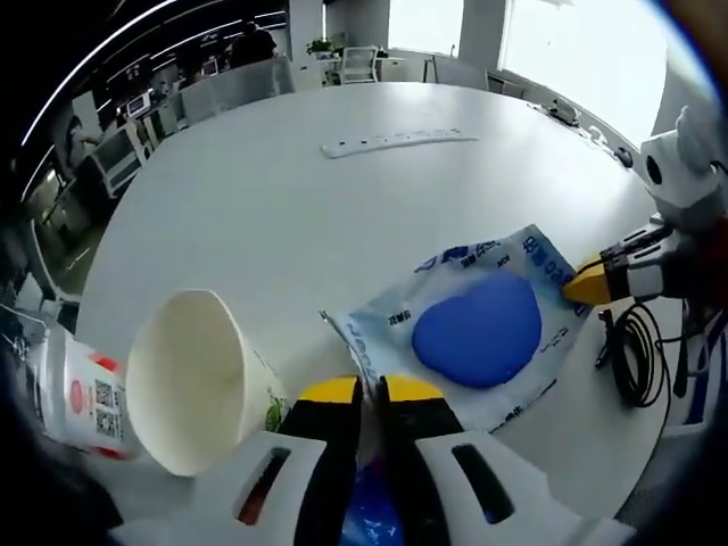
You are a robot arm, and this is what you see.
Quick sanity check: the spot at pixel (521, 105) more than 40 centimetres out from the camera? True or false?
True
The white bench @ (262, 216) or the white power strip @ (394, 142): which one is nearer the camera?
white bench
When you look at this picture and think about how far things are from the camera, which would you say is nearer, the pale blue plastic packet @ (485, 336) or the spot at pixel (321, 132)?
pale blue plastic packet @ (485, 336)
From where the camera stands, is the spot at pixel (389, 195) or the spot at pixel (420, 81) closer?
spot at pixel (389, 195)
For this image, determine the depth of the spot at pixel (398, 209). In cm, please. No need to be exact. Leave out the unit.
23
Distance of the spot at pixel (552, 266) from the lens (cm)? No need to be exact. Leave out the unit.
16
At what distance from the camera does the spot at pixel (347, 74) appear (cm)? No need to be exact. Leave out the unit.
222
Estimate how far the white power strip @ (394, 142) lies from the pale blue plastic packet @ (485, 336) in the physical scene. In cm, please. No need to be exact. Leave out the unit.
31
